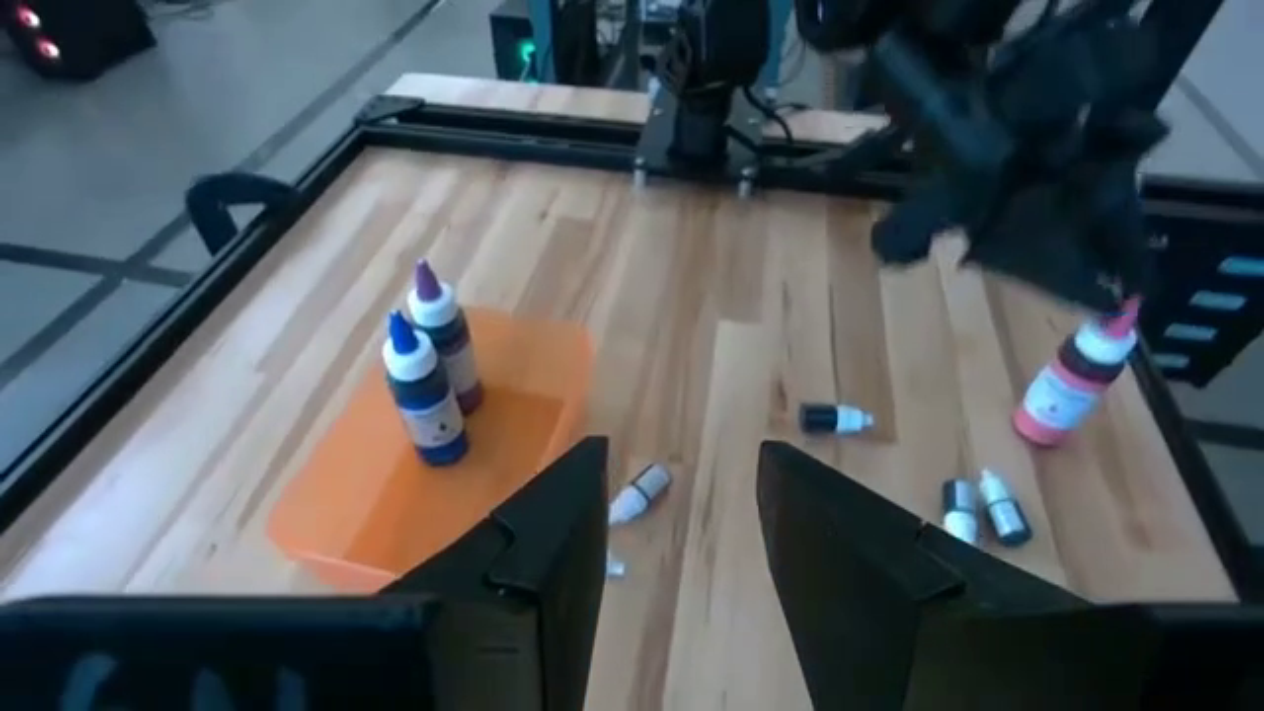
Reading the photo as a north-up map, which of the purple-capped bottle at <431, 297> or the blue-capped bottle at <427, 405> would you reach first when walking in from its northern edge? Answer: The purple-capped bottle
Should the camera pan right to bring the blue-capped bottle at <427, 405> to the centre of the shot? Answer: No
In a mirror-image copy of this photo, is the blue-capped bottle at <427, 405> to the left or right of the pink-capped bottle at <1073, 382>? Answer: Right
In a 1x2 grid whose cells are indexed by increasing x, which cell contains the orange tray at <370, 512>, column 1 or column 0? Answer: Column 0
